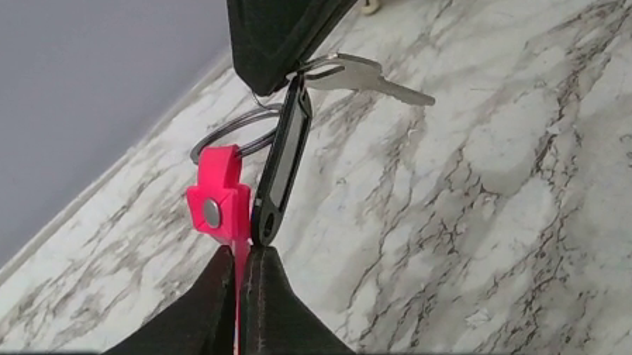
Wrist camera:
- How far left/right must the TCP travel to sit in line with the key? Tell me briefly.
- Around 3.3 cm right.
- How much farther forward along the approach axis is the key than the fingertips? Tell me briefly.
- Close to 5.6 cm.
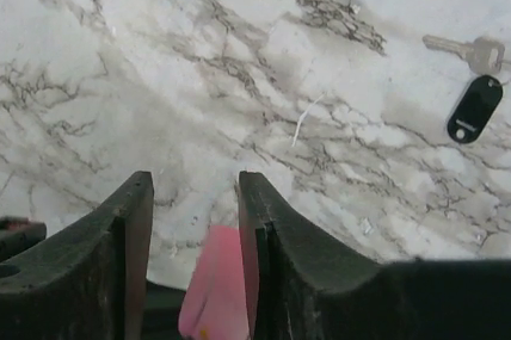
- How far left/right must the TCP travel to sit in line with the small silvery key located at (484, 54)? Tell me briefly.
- Around 18.8 cm right.
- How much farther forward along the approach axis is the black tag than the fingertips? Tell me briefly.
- Close to 12.7 cm.
